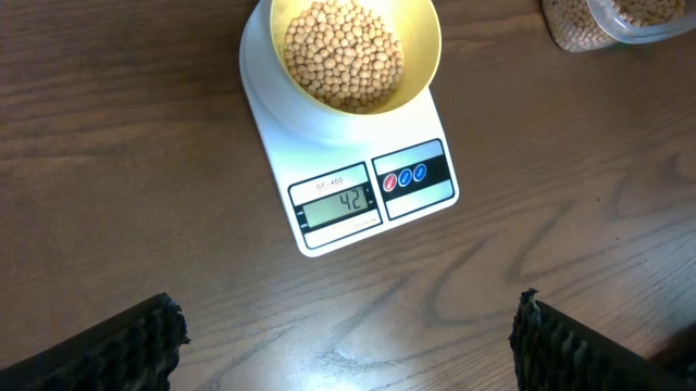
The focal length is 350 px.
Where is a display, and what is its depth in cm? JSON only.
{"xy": [339, 205], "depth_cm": 29.0}
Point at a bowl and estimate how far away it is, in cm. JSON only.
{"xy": [417, 27], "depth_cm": 26.5}
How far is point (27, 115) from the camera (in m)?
0.260
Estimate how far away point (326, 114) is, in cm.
23.0
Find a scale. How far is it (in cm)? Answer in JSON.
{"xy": [363, 169], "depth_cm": 29.4}
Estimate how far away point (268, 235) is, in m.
0.294
